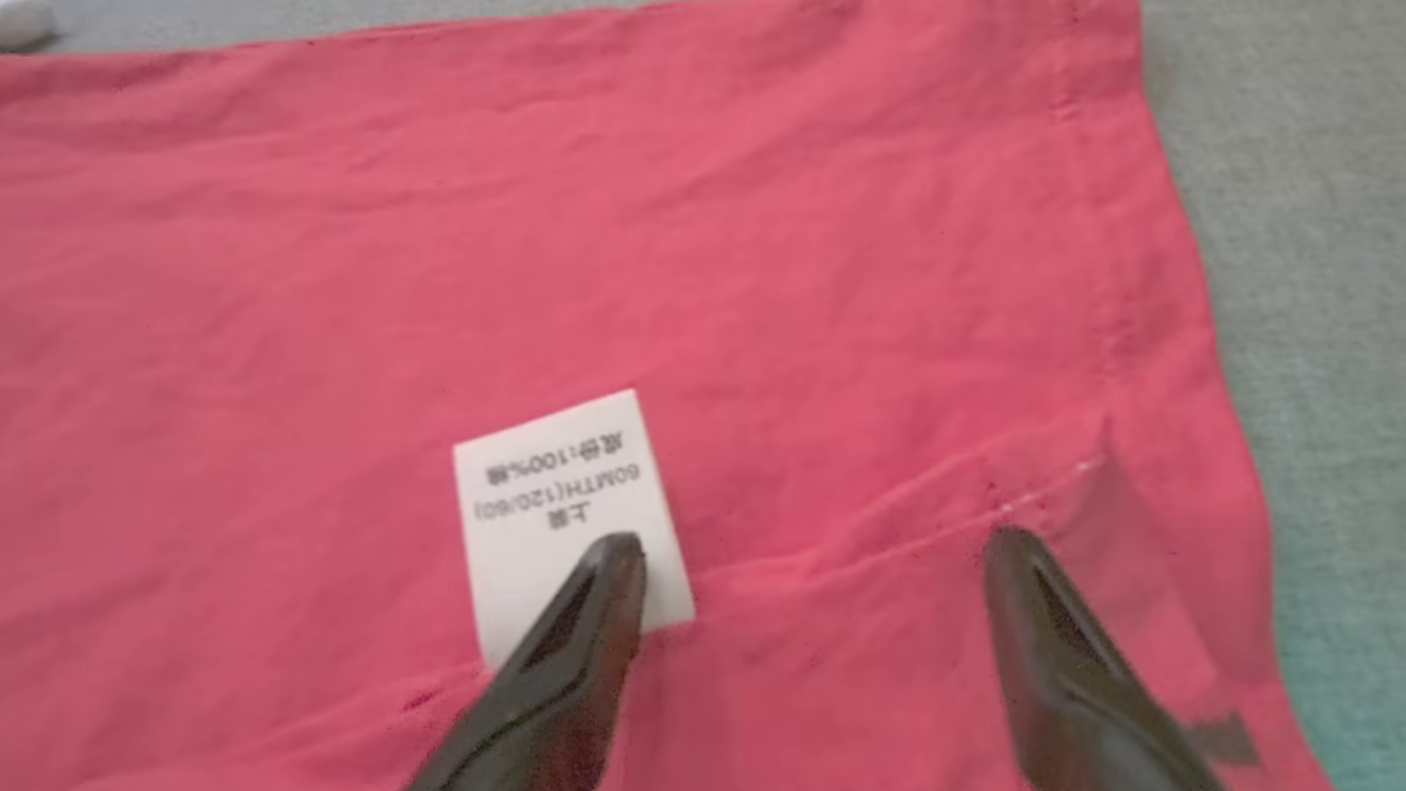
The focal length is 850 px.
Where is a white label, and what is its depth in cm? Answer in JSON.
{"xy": [558, 479], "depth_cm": 11.5}
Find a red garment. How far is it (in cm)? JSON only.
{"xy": [131, 299], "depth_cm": 15.4}
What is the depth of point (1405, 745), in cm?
10.4
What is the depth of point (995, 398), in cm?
12.6
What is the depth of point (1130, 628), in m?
0.102
